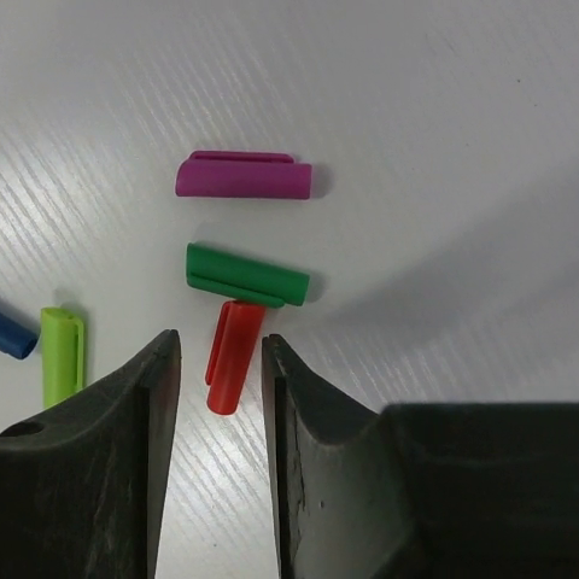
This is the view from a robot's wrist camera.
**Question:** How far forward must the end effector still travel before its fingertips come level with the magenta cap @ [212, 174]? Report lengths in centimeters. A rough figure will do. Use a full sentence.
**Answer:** The fingertips would come level with the magenta cap @ [212, 174] after a forward move of 4 centimeters.

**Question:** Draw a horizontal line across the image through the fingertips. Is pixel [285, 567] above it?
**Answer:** No.

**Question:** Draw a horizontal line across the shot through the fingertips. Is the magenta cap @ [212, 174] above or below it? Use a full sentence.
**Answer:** The magenta cap @ [212, 174] appears above the fingertips in the shot.

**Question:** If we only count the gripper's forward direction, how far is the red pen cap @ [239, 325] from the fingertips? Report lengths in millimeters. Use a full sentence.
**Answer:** The along-axis distance from the fingertips to the red pen cap @ [239, 325] works out to 7 millimeters.

